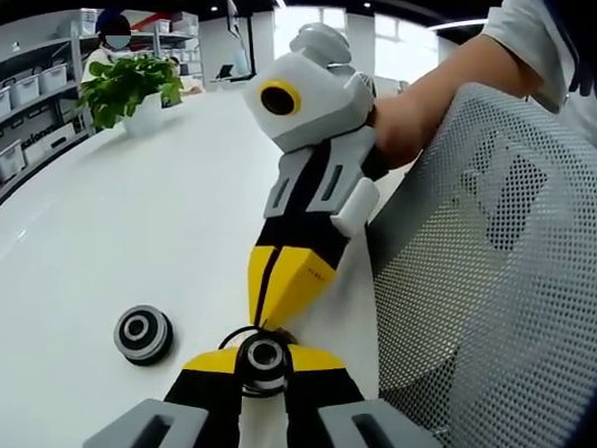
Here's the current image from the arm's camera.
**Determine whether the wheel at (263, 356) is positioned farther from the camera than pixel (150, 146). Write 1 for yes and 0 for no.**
0

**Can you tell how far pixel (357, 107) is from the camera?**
I'd estimate 0.129 m.

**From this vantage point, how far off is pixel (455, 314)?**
Estimated at 0.128 m.

